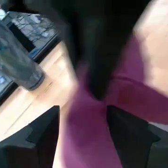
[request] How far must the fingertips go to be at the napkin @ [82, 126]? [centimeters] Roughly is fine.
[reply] approx. 1cm
